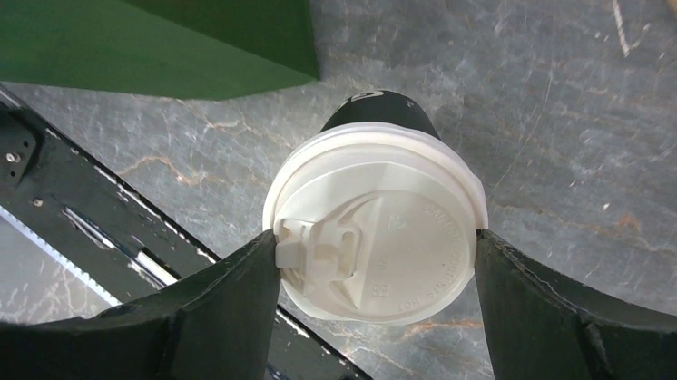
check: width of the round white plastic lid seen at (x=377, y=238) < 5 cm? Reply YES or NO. NO
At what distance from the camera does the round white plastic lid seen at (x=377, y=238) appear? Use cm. ~13.9 cm
